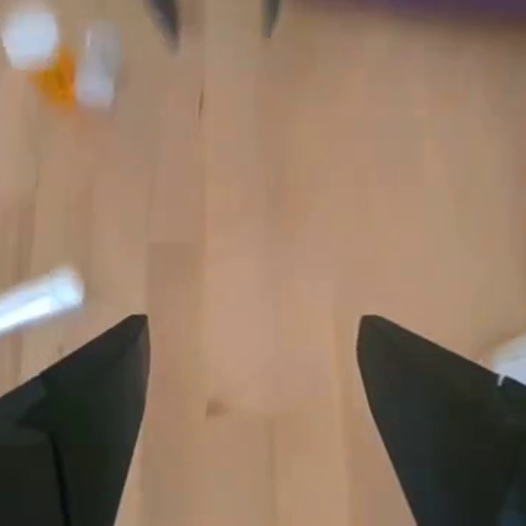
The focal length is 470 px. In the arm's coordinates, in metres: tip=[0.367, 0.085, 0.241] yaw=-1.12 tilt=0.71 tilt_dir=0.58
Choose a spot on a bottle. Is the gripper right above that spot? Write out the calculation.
Bottle: pixel (62, 59)
Going straight down, the gripper lands at: (265, 401)
Offset right in the picture ≈ -0.146 m
Offset up in the picture ≈ 0.251 m
Picture right, in the arm's axes = (cos(yaw), sin(yaw)) = (cos(-1.12), sin(-1.12)) = (0.436, -0.900)
Picture up, in the arm's axes = (-sin(yaw), cos(yaw)) = (0.900, 0.436)
Move = offset right · picture right + offset up · picture up = -0.146 · (0.436, -0.900) + 0.251 · (0.900, 0.436) = (0.162, 0.241) m
Goal = tip + move = (0.367, 0.085) + (0.162, 0.241) = (0.529, 0.326) m
Distance to move = √(0.162² + 0.241²) = 0.290 m
Lined up (within 0.02 m)? 0.290 ≥ 0.02, so no
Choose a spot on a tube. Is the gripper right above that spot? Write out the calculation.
Tube: pixel (31, 304)
Going straight down, the gripper lands at: (265, 401)
Offset right in the picture ≈ -0.163 m
Offset up in the picture ≈ 0.065 m
Picture right, in the arm's axes = (cos(yaw), sin(yaw)) = (cos(-1.12), sin(-1.12)) = (0.436, -0.900)
Picture up, in the arm's axes = (-sin(yaw), cos(yaw)) = (0.900, 0.436)
Move = offset right · picture right + offset up · picture up = -0.163 · (0.436, -0.900) + 0.065 · (0.900, 0.436) = (-0.013, 0.175) m
Goal = tip + move = (0.367, 0.085) + (-0.013, 0.175) = (0.354, 0.260) m
Distance to move = √((-0.013)² + 0.175²) = 0.175 m
Lined up (within 0.02 m)? 0.175 ≥ 0.02, so no
